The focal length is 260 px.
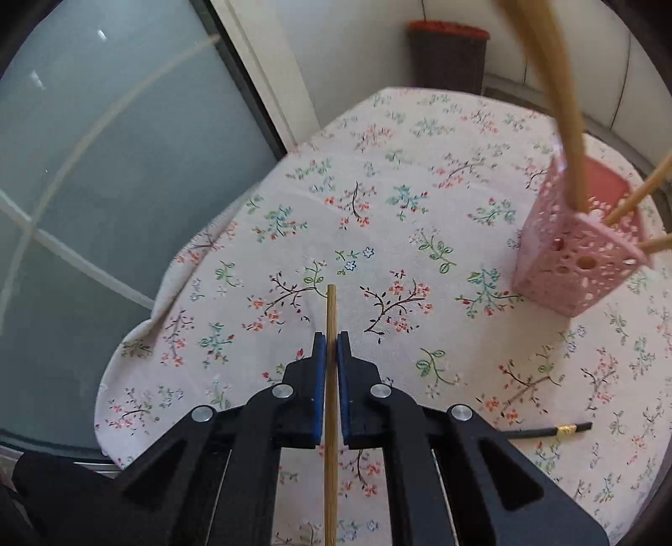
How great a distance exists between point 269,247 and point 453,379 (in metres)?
0.201

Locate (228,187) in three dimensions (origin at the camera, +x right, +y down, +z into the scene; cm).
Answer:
(-13.1, -11.4, 29.7)

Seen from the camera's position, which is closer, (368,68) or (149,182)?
(149,182)

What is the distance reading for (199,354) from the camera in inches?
8.54

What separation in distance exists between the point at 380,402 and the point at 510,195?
0.242 m

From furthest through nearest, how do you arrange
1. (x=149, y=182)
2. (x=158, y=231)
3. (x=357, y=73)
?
(x=357, y=73) > (x=158, y=231) > (x=149, y=182)

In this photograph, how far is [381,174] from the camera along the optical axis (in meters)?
0.254

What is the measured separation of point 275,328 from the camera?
0.688 ft

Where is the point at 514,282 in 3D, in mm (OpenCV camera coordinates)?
(144, 4, 167)

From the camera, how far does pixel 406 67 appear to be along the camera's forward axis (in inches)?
25.29

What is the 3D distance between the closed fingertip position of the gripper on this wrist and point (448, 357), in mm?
92

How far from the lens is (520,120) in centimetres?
23.4

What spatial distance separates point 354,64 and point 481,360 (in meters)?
0.670

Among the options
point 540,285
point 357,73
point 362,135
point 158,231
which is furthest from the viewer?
point 357,73

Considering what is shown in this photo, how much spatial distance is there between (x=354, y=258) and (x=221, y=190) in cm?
19.6

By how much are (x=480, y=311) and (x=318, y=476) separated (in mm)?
172

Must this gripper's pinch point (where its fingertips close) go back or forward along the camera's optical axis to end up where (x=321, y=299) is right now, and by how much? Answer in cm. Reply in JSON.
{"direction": "forward", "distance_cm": 8.1}

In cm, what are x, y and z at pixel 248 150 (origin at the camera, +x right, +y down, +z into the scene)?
(-10.7, -16.4, 29.5)

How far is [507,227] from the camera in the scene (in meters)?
0.192

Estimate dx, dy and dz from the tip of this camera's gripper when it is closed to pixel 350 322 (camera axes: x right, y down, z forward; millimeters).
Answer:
(13, -2, 67)

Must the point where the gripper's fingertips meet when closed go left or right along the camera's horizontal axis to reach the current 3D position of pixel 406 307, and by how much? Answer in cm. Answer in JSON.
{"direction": "right", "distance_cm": 5.5}

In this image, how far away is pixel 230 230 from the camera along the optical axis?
0.273 meters

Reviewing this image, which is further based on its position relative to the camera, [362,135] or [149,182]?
[362,135]

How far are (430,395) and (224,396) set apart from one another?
0.167 meters

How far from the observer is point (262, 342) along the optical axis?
0.681ft

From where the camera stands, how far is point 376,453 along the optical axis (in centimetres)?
14.8

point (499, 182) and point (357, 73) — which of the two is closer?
point (499, 182)
